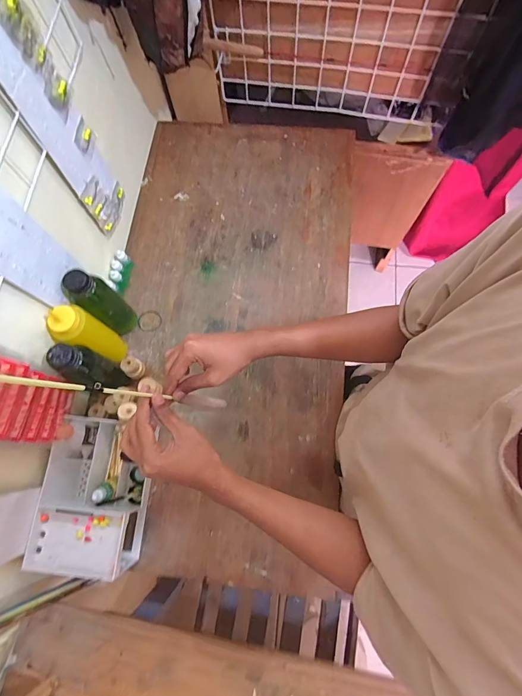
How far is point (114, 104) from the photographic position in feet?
2.25

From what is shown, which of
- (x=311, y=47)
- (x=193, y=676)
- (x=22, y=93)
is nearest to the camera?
(x=22, y=93)

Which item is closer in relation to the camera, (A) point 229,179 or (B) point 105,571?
(B) point 105,571

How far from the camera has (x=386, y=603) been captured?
0.31 meters

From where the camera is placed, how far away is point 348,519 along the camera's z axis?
0.41m

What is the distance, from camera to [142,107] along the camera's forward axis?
0.81 metres

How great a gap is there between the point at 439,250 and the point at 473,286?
4.681 ft

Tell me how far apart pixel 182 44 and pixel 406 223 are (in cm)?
88.3

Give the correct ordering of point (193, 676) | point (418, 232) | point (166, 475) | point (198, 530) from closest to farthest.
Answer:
point (166, 475) → point (193, 676) → point (198, 530) → point (418, 232)

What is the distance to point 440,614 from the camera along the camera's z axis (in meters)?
0.23

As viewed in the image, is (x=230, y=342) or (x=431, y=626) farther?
(x=230, y=342)

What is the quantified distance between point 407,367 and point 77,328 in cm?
49.1

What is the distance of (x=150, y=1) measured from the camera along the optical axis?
56.7cm

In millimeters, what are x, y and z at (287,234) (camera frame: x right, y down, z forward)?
(59, -252, 778)

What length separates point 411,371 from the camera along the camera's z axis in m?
0.36

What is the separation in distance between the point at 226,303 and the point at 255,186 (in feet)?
0.97

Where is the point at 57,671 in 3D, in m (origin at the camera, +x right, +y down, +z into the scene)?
(-0.287, 0.457, 0.493)

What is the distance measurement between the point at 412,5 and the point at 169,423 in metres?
0.87

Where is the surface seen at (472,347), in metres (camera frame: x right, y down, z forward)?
(0.161, 0.000, 0.266)

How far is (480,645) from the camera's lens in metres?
0.20

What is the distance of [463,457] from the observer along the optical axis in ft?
0.81

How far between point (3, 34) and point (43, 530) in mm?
665

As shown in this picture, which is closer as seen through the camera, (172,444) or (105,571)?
(172,444)
